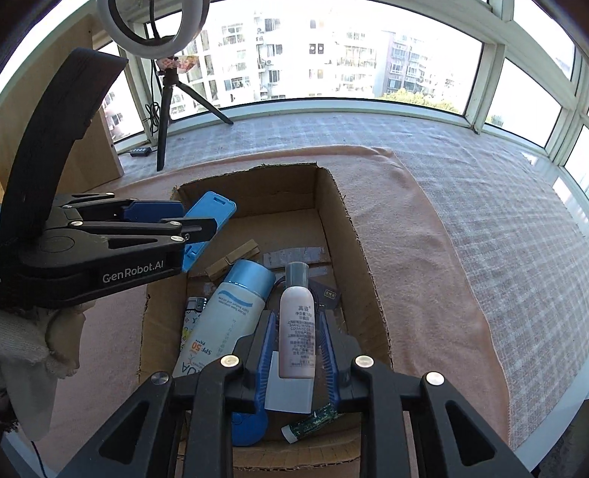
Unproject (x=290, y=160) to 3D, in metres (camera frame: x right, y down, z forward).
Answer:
(-0.006, -0.126, 0.358)

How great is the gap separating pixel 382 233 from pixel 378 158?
16.4 cm

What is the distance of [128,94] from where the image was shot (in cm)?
36.6

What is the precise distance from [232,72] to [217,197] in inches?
16.81

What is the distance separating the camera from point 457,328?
187 millimetres

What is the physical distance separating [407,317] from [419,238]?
0.105 m

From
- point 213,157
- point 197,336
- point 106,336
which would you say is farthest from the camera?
point 213,157

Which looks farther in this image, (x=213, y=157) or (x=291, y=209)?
(x=213, y=157)

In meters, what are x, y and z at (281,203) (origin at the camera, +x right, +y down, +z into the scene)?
(-0.016, -0.042, 0.274)

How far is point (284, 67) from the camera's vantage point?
0.435 metres

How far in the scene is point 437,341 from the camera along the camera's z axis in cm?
18.2

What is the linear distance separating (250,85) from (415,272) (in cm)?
51.6

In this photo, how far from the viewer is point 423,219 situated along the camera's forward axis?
275 millimetres

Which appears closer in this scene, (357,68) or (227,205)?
(227,205)

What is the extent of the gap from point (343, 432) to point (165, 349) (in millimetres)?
161

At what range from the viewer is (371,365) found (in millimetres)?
72

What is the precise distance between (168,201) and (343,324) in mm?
189

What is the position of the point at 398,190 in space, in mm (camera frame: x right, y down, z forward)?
(150, -73, 311)

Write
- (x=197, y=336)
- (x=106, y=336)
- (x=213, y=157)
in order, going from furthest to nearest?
1. (x=213, y=157)
2. (x=106, y=336)
3. (x=197, y=336)

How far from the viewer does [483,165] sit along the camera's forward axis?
1.285 feet

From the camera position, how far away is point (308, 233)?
10.21 inches

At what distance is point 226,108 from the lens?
0.490 metres

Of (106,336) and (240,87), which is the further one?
(240,87)
